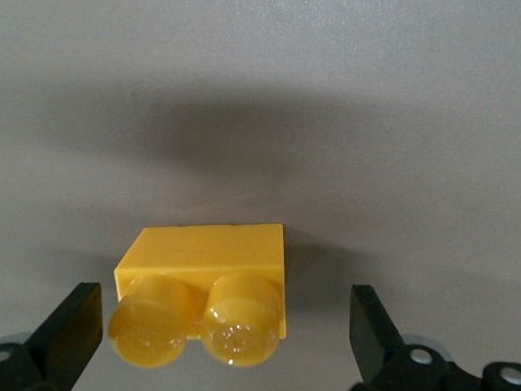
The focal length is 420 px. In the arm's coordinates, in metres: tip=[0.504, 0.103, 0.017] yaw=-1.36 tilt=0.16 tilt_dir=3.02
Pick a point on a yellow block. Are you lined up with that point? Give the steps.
Yellow block: at (202, 296)
Going straight down, the gripper lands at: (228, 294)
Gap right in the image ≈ -0.008 m
Gap up in the image ≈ 0.007 m
Image right, in the arm's axes = (cos(yaw), sin(yaw)) = (cos(-1.36), sin(-1.36)) = (0.209, -0.978)
Image up, in the arm's axes = (-sin(yaw), cos(yaw)) = (0.978, 0.209)
Move = gap right × image right + gap up × image up = -0.008 × (0.209, -0.978) + 0.007 × (0.978, 0.209) = (0.005, 0.009) m
Goal = tip + move = (0.504, 0.103) + (0.005, 0.009) = (0.509, 0.112) m
Distance to move = √(0.005² + 0.009²) = 0.010 m
Lined up (within 0.02 m)? 0.010 < 0.02, so yes
